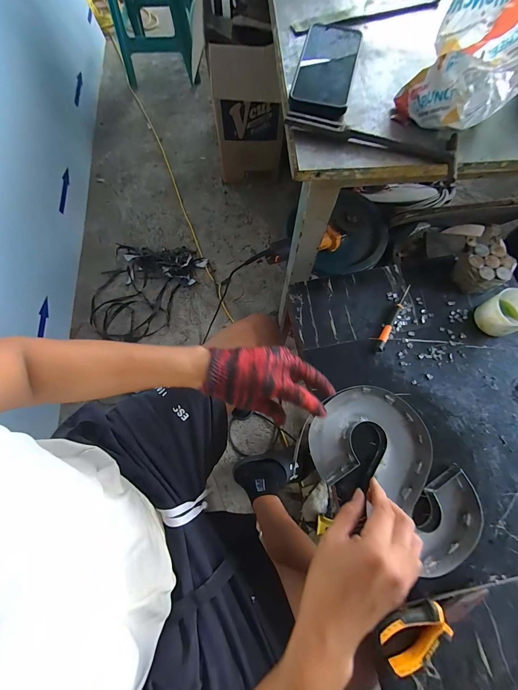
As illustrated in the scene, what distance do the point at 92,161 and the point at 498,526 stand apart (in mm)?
1866

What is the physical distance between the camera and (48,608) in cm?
23.9

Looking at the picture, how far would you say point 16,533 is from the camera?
23.9 centimetres

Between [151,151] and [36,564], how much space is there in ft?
5.276

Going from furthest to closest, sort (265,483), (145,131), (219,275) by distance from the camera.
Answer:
(145,131)
(219,275)
(265,483)

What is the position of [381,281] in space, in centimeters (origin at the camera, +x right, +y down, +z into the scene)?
(22.2, -11.5, 50.2)

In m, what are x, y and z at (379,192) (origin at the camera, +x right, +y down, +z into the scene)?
(0.461, -0.584, 1.058)

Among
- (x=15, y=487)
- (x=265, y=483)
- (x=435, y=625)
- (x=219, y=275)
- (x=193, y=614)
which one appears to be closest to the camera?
(x=15, y=487)

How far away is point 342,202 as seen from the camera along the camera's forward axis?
30.64 inches

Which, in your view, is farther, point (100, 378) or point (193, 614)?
point (193, 614)

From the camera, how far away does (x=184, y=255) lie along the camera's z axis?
1.165m

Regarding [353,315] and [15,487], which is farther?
[353,315]

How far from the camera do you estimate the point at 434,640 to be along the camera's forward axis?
0.340 m

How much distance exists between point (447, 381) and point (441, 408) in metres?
0.047

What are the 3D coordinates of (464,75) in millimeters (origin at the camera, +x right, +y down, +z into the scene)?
(214, -280, 288)

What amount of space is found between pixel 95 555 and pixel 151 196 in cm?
139.7

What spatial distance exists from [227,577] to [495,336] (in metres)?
0.583

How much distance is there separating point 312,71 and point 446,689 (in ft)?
2.785

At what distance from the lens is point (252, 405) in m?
0.371

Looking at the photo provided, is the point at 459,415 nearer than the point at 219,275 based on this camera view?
Yes

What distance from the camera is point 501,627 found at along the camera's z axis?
1.167 feet

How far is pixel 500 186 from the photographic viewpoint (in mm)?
1267

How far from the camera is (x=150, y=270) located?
1150 millimetres
